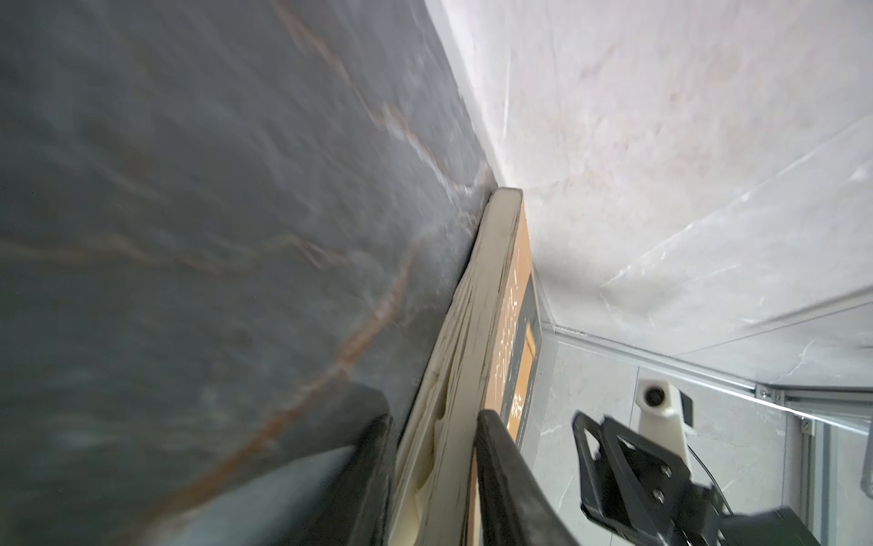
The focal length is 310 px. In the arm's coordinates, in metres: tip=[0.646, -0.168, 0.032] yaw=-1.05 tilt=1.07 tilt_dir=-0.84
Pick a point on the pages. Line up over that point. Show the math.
Pages: pixel (476, 331)
Where the gripper would land: (433, 436)
Gap right in the picture ≈ 0.027 m
Gap up in the picture ≈ 0.021 m
Picture right, in the arm's axes = (cos(yaw), sin(yaw)) = (cos(-1.05), sin(-1.05)) = (0.498, -0.867)
Picture up, in the arm's axes = (-sin(yaw), cos(yaw)) = (0.867, 0.498)
Move = gap right * picture right + gap up * picture up = 0.027 * (0.498, -0.867) + 0.021 * (0.867, 0.498) = (0.032, -0.013) m
Target = tip + move = (0.646, -0.168) + (0.032, -0.013) = (0.678, -0.181) m
Length of the move = sqrt(0.032^2 + (-0.013)^2) = 0.035 m
Lined up already (within 0.02 m)? 0.035 >= 0.02, so no
